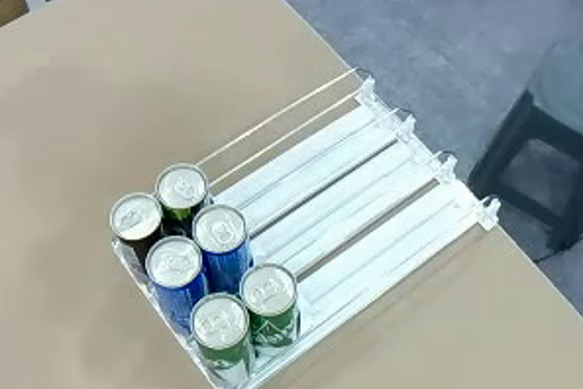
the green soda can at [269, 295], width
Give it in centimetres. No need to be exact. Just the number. 4
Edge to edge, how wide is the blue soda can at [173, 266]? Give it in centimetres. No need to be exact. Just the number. 5
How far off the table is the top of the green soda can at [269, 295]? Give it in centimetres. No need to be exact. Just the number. 14
